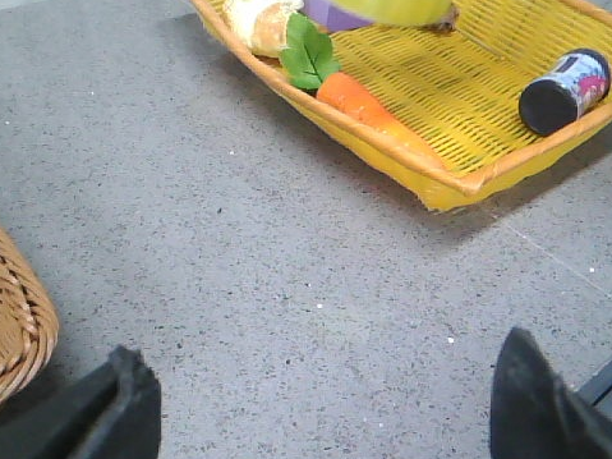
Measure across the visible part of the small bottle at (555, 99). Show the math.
Actual size ≈ 8.4 cm
Opposite edges: (525, 124), (605, 59)
Size in the image = √((605 - 525)² + (124 - 59)²) = 103 px
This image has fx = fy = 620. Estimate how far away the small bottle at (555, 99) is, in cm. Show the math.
Depth = focal length × actual size / size in the image = 620 × 8.4 / 103 = 50.6 cm
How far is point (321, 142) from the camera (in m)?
0.50
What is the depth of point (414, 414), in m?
0.33
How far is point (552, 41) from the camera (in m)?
0.57
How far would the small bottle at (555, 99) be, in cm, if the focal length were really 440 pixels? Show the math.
Depth = focal length × actual size / size in the image = 440 × 8.4 / 103 = 35.9 cm
